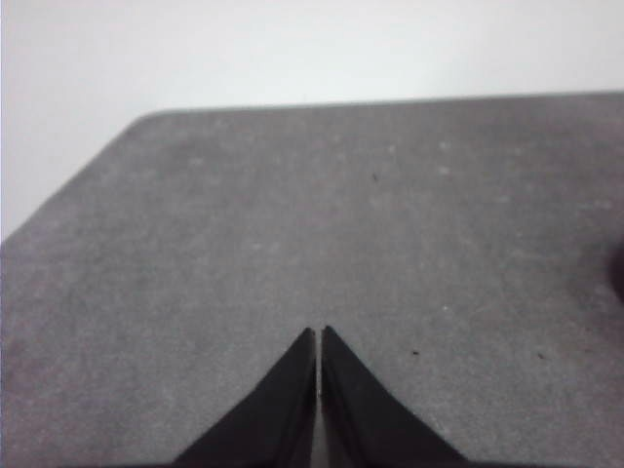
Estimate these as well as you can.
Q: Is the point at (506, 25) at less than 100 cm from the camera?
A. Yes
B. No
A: A
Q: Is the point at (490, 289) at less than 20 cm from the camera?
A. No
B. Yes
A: A
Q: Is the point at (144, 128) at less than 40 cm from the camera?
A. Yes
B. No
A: B
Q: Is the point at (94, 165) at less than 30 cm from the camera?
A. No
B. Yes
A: A
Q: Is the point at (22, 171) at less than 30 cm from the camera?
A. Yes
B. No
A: B
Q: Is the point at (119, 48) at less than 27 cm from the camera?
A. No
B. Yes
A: A
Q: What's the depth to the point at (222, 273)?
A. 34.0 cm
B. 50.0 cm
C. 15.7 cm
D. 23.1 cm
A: A
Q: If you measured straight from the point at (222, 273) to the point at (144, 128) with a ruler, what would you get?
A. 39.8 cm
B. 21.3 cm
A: A
